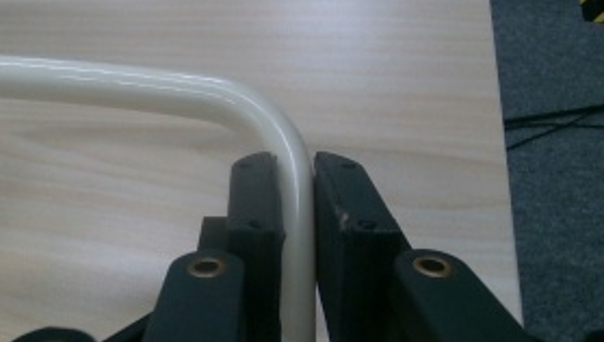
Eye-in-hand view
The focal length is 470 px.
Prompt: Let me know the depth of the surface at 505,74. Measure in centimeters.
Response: 114.4

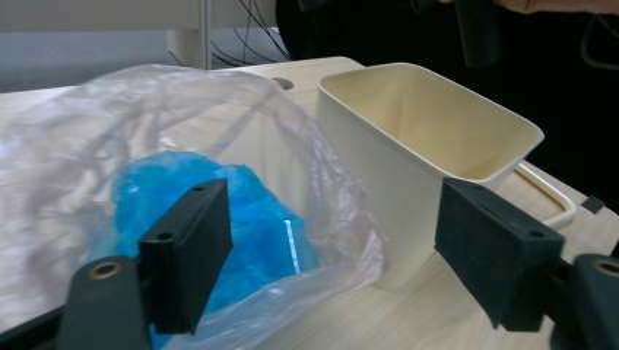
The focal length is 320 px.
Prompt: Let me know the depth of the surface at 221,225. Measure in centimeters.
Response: 9.3

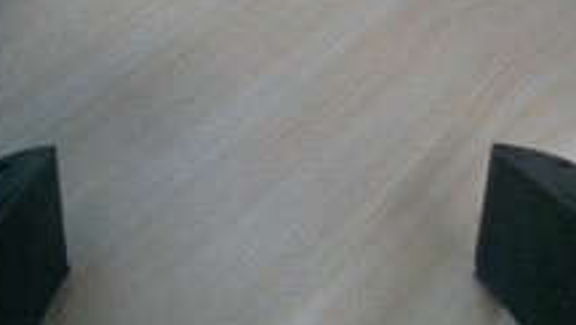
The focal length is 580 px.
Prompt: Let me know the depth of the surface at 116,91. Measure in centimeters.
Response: 11.9

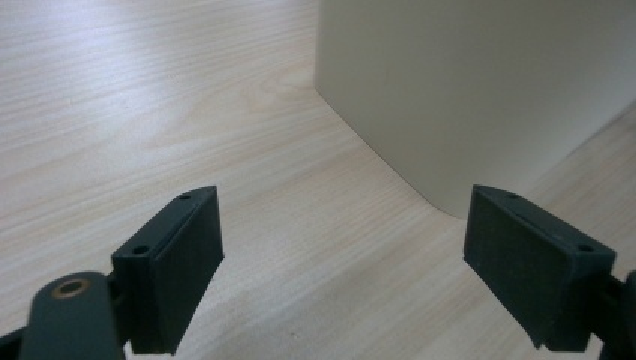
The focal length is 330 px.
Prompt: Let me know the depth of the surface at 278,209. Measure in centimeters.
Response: 15.2

